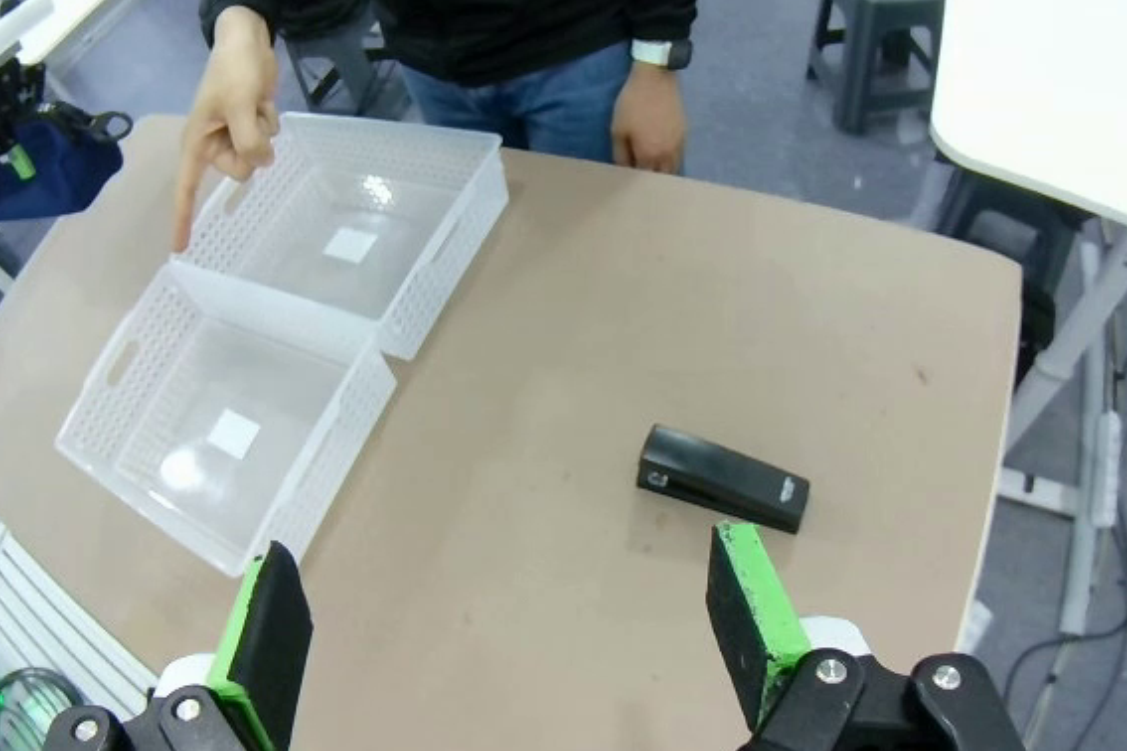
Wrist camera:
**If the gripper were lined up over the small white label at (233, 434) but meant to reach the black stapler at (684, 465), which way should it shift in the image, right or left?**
Right

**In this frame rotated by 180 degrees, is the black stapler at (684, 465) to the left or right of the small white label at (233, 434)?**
Left

